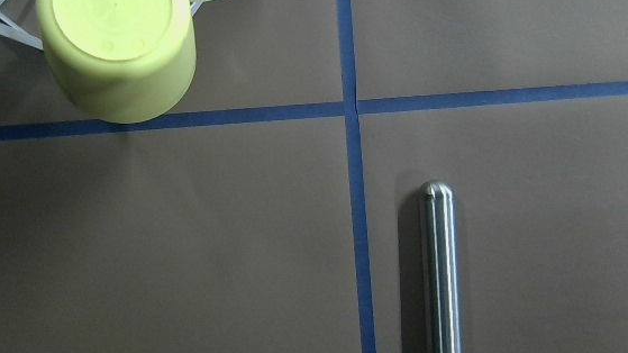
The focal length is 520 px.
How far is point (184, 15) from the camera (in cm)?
20.7
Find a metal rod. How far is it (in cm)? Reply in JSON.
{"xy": [437, 195], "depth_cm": 35.4}
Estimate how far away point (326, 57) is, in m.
0.359
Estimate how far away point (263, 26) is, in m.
0.357
